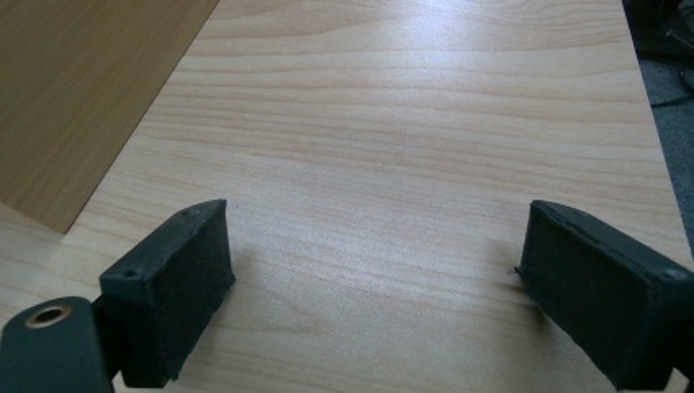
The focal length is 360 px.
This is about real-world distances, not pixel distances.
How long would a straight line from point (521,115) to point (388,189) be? about 0.061 meters
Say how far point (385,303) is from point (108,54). about 0.118 meters
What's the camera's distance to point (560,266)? about 0.077 meters
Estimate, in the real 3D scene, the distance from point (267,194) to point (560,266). about 0.086 meters
